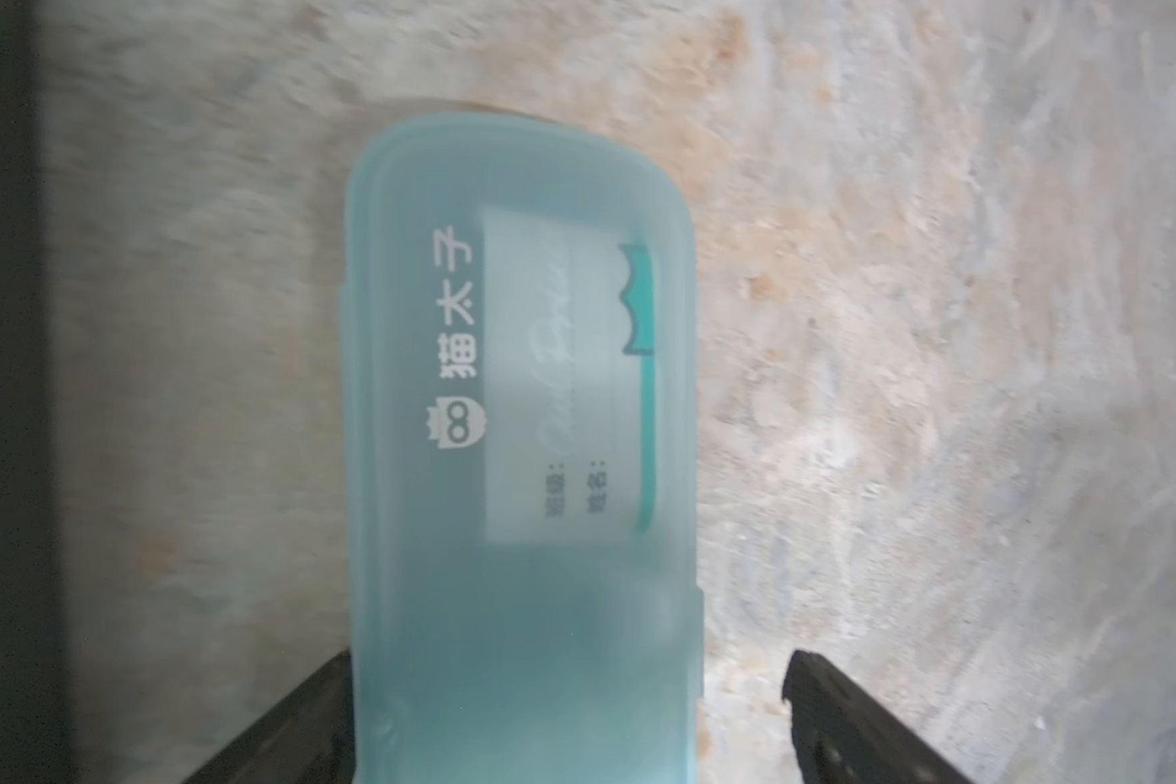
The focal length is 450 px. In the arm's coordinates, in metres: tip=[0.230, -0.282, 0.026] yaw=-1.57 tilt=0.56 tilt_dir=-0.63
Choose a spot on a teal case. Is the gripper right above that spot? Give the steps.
Teal case: at (520, 281)
Spot straight below the gripper: (559, 630)
Gap right in the image ≈ -0.012 m
Gap up in the image ≈ 0.076 m
Image right, in the arm's axes = (cos(yaw), sin(yaw)) = (cos(-1.57), sin(-1.57)) = (0.001, -1.000)
Image up, in the arm's axes = (-sin(yaw), cos(yaw)) = (1.000, 0.001)
Move = gap right × image right + gap up × image up = -0.012 × (0.001, -1.000) + 0.076 × (1.000, 0.001) = (0.076, 0.012) m
New position = tip + move = (0.230, -0.282) + (0.076, 0.012) = (0.306, -0.270) m
Distance to move = √(0.076² + 0.012²) = 0.077 m
Lined up (within 0.02 m)? 0.077 ≥ 0.02, so no
